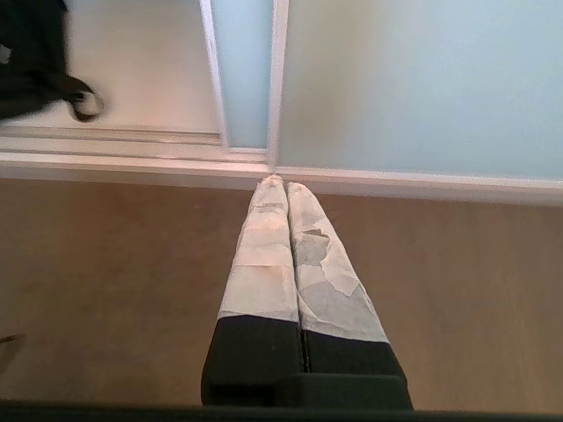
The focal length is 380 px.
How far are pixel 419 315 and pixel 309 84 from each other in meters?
0.52

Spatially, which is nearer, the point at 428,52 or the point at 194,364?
the point at 428,52

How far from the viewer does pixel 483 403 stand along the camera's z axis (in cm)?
73.1

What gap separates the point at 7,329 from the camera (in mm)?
708

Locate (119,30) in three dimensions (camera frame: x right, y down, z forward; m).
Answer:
(-0.425, -0.473, 0.951)

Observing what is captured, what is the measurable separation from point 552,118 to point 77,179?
95.4 centimetres

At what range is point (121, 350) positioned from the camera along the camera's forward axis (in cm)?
71.3

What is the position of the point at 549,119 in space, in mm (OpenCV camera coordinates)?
(447, -153, 670)

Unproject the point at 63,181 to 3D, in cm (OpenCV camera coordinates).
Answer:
(-51.9, -6.9, 85.1)

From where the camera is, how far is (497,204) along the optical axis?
3.031 ft

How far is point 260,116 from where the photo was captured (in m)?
0.72

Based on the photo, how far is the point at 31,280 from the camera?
2.465ft

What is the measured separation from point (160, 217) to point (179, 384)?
13.93 inches

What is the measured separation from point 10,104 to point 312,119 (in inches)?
25.92

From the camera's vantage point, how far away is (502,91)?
61.2 centimetres

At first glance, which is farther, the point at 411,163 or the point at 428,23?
the point at 411,163

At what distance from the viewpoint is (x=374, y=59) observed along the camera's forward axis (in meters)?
0.55

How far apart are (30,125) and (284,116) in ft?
2.00

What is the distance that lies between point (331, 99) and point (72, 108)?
59.6 cm

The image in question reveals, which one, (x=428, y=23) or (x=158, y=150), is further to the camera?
(x=158, y=150)

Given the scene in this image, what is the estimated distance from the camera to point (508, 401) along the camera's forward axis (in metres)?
0.74
